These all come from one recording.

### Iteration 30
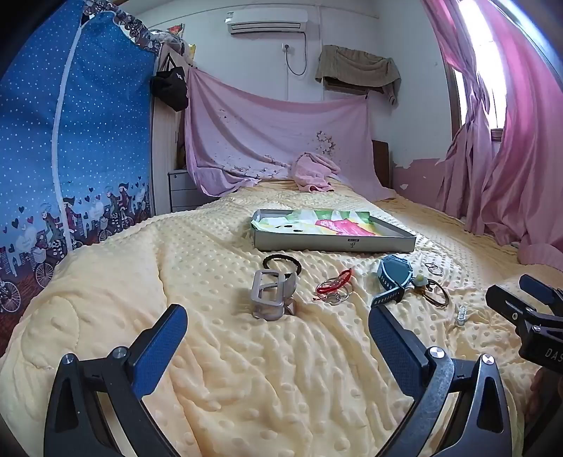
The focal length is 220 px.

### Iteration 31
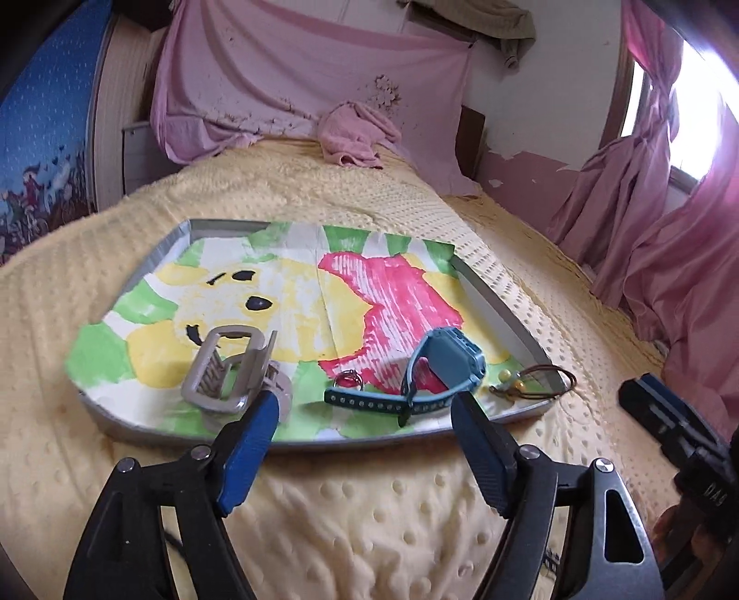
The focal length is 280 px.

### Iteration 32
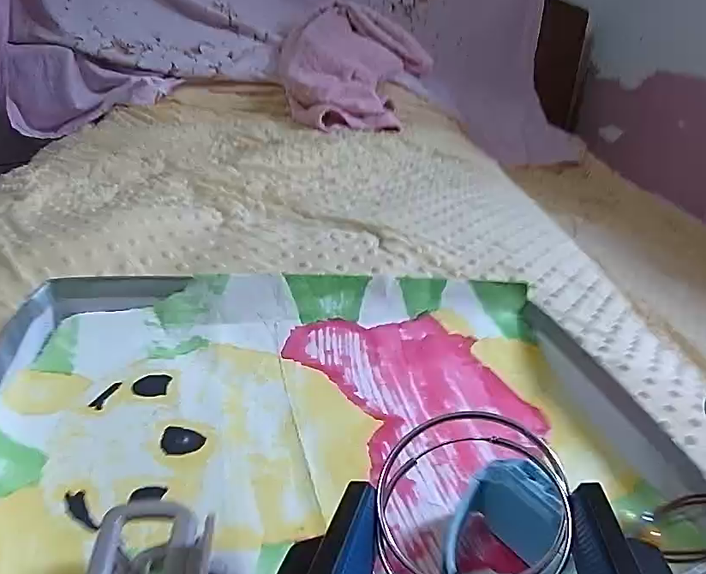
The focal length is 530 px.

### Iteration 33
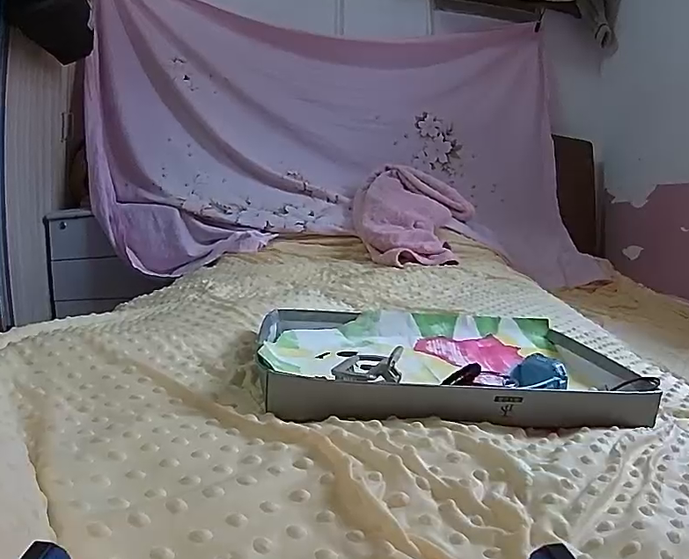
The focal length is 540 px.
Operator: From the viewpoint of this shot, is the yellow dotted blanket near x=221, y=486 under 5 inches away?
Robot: nope
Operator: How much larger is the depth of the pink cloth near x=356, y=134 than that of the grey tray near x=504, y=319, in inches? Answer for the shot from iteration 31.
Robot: 25.3
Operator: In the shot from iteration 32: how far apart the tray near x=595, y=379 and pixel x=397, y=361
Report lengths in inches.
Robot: 5.1
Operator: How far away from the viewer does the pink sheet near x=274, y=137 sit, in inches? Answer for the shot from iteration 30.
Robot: 66.2
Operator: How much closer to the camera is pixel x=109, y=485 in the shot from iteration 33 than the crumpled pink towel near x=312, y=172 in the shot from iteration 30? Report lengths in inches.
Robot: 44.9
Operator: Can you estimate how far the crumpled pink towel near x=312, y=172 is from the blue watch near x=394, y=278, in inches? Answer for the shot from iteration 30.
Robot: 48.7
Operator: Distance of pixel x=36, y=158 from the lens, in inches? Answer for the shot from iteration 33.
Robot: 55.8
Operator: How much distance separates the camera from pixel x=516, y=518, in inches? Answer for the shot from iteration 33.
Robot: 10.3
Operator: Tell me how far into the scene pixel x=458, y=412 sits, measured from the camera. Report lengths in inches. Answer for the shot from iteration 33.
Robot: 15.3
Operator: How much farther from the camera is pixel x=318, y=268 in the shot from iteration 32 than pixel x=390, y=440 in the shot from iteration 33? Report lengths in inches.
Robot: 4.1
